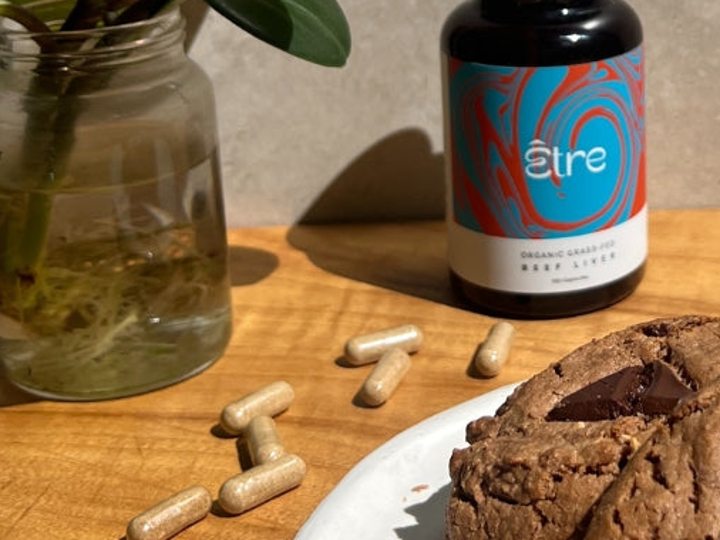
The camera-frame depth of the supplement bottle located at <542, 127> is 62 centimetres.
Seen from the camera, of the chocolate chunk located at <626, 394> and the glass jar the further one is the glass jar.
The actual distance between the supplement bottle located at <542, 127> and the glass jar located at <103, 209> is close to 13 centimetres.
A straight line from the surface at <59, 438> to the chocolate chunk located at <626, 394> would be 18 centimetres long.
